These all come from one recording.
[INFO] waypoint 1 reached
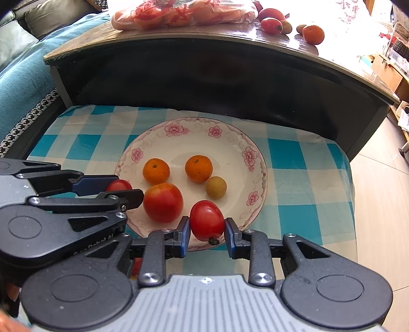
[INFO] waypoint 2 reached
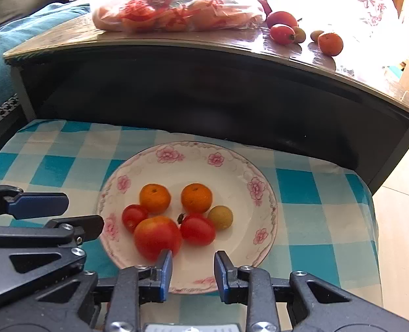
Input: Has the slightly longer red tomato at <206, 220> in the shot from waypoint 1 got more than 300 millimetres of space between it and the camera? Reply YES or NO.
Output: NO
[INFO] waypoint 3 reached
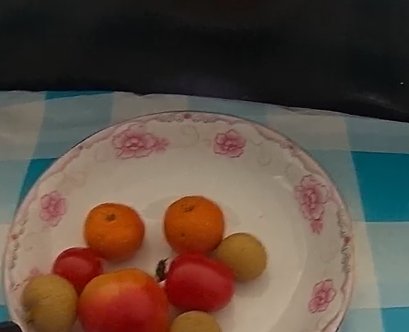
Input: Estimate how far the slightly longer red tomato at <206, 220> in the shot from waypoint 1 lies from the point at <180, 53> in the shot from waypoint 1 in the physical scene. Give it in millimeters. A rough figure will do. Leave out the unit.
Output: 224
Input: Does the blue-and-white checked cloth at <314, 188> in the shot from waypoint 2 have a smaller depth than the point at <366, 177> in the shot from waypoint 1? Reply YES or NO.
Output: YES
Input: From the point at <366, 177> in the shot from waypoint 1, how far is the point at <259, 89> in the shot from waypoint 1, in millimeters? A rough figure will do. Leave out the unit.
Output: 685
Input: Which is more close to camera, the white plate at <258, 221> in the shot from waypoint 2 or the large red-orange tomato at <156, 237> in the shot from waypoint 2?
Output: large red-orange tomato
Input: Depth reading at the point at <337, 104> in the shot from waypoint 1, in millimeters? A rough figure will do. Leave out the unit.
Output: 227
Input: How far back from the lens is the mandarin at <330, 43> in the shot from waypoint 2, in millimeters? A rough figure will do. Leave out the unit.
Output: 266
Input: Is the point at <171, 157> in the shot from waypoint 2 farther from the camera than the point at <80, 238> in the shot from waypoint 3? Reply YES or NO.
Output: YES
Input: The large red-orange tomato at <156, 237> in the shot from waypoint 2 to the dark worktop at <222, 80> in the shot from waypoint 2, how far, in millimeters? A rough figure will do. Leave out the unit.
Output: 195
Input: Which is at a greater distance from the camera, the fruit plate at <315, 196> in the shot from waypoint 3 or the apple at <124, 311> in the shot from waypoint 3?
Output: fruit plate
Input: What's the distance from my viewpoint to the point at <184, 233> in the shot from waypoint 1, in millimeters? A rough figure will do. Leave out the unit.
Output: 107
